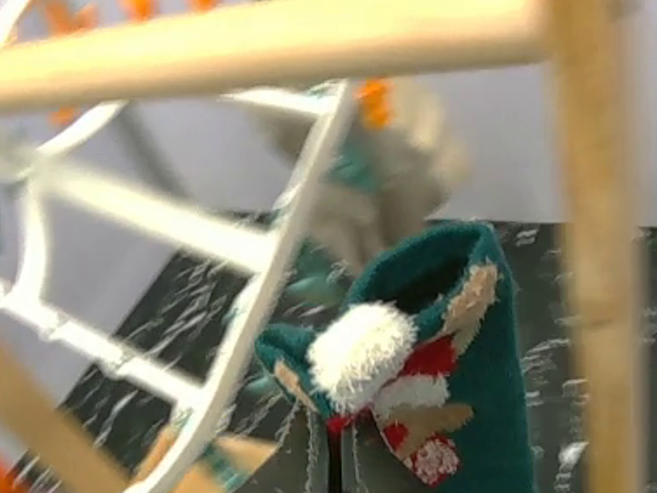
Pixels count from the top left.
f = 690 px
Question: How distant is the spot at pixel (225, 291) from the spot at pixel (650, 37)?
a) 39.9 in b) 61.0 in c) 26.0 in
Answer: c

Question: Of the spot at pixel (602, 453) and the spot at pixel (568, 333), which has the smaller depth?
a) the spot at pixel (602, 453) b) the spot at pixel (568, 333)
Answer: a

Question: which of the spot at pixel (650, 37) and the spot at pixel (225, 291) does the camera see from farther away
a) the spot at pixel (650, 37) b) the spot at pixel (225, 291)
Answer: b

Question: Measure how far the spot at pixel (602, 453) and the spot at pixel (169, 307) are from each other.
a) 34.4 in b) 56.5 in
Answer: a

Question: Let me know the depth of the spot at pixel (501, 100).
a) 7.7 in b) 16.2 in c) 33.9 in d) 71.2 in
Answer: c

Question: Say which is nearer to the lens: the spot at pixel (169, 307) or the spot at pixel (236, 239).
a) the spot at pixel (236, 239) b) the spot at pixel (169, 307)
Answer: a

